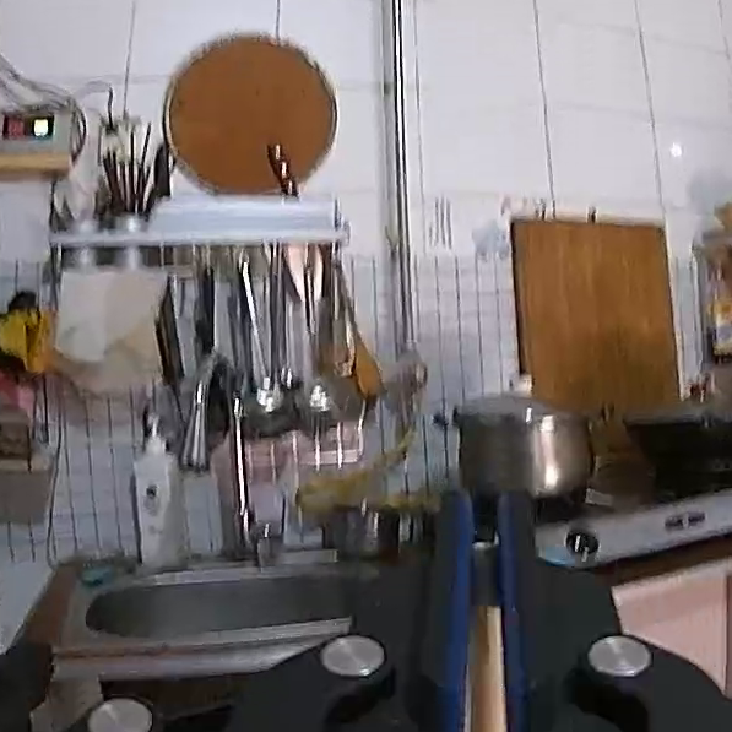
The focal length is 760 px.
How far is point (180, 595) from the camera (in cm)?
112.7
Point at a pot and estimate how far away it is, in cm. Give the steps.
Location: (514, 445)
Edge pixels: (459, 446), (590, 446)
Apparent size = 590 - 459 = 131 px
Actual size ≈ 23.1 cm
Distance = focal length * actual size / apparent size = 760 * 23.1 / 131 = 134.0 cm
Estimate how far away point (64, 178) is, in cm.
134.8
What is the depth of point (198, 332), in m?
1.407
